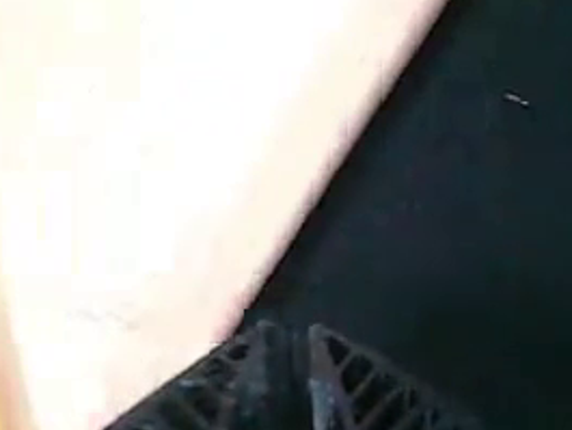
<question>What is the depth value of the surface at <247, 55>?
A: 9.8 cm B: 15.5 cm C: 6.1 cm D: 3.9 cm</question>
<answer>B</answer>
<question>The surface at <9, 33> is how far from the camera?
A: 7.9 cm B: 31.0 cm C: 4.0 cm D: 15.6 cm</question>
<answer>D</answer>
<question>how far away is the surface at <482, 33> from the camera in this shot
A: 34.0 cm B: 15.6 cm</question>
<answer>B</answer>
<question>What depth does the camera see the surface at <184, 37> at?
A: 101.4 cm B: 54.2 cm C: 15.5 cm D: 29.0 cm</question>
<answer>C</answer>
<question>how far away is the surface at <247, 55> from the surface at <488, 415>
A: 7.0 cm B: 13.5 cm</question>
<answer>A</answer>
